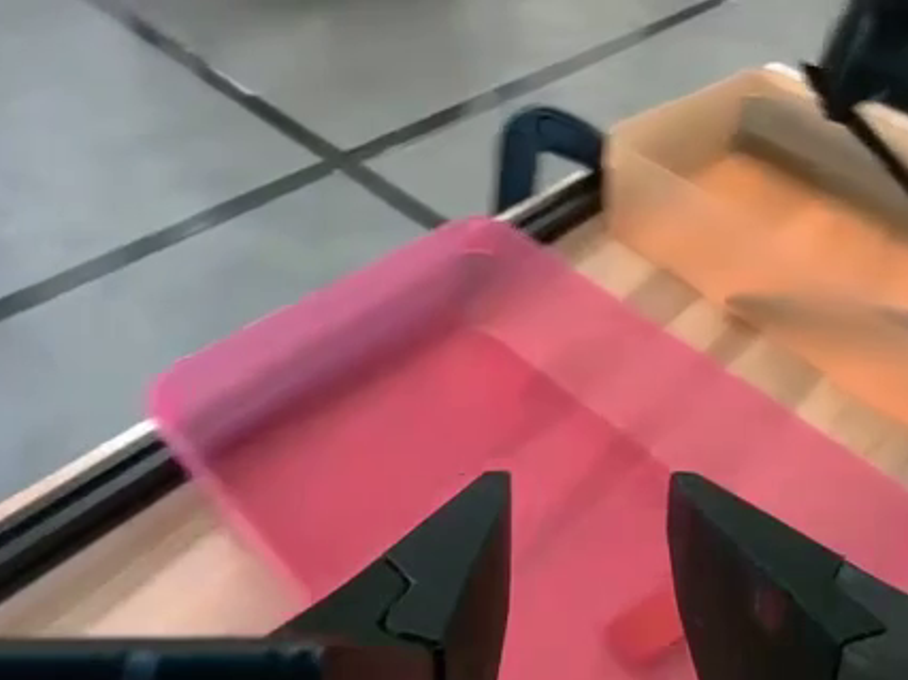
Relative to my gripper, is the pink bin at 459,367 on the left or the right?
left
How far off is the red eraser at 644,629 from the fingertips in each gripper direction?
right 3.2 cm, down 12.9 cm and forward 13.0 cm
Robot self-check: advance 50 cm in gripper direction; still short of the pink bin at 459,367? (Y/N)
N
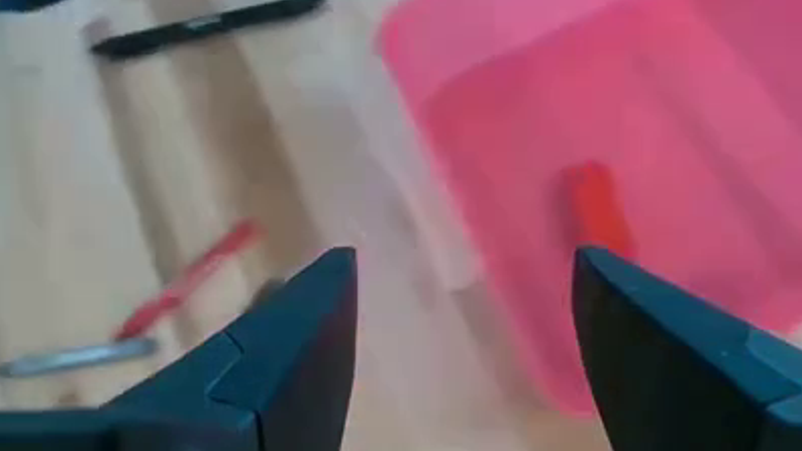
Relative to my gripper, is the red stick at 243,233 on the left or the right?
left
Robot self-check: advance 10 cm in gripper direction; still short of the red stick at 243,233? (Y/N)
Y
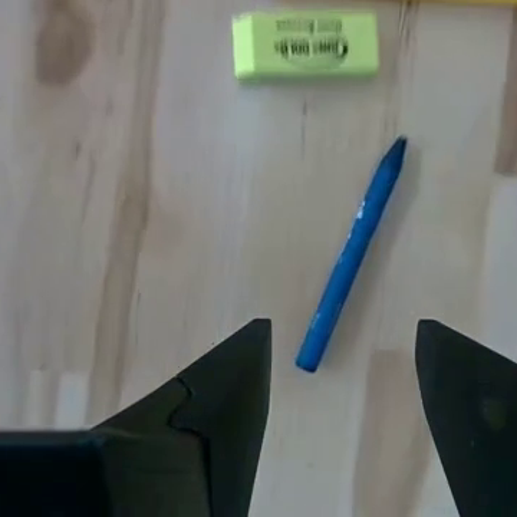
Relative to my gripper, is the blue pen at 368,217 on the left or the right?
right
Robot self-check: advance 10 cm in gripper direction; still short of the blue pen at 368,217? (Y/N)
N
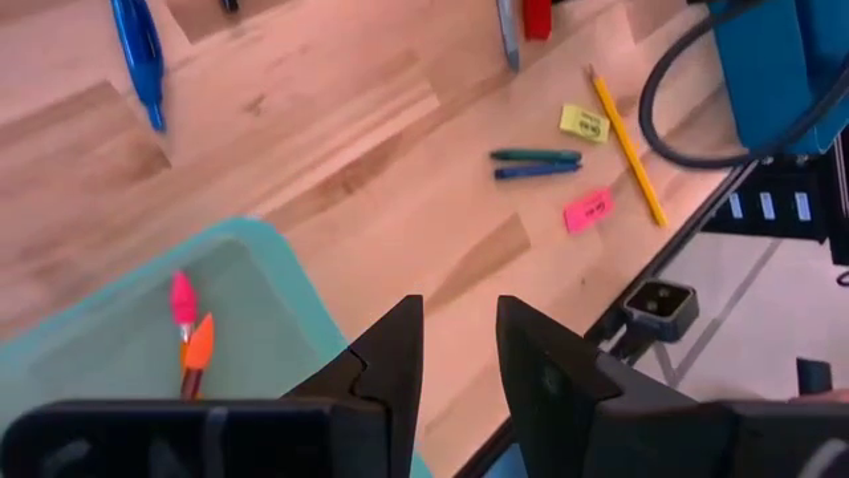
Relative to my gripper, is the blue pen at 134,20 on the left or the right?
left
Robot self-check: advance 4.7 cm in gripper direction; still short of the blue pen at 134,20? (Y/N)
Y
